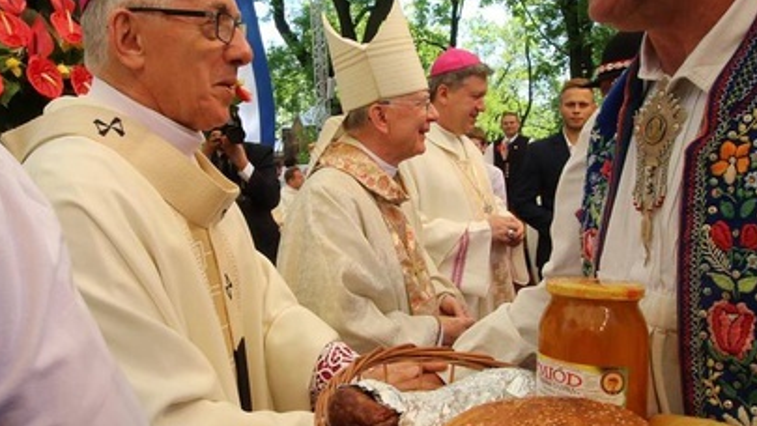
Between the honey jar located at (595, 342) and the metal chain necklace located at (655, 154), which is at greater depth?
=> the metal chain necklace
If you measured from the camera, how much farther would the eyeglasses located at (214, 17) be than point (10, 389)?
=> 58.7 cm
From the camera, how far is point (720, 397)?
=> 73.5 cm
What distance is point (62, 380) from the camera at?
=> 58.9 cm
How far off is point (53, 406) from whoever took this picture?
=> 58.8 cm
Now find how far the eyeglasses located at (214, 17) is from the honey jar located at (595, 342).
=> 71.7 cm
